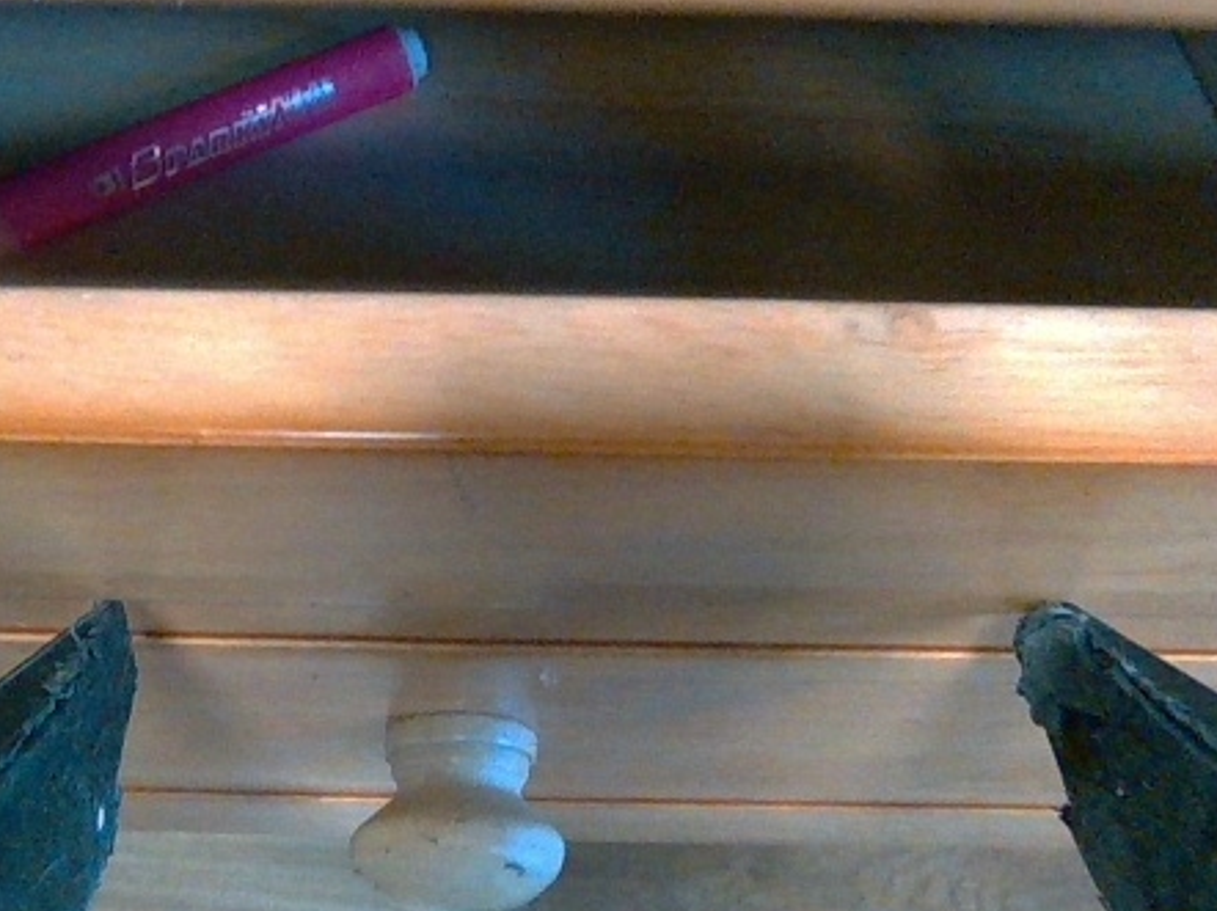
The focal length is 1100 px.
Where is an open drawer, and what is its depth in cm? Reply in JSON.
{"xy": [474, 372], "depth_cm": 7.6}
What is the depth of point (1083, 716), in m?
0.09
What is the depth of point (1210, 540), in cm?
8.8
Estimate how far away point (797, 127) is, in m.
0.23
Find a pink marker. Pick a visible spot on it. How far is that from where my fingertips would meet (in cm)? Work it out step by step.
Where the fingertips would meet: at (562, 628), depth ≈ 10.0 cm
Pink marker: at (130, 158), depth ≈ 21.6 cm
Forward = object depth - fingertip depth = 21.6 - 10.0 = 11.6 cm
Right of the fingertips ≈ -7.6 cm
Down from the fingertips ≈ -6.7 cm
Total distance = sqrt(forward^2 + right^2 + down^2) = sqrt(11.6^2 + (-7.6)^2 + (-6.7)^2) = 15.4 cm
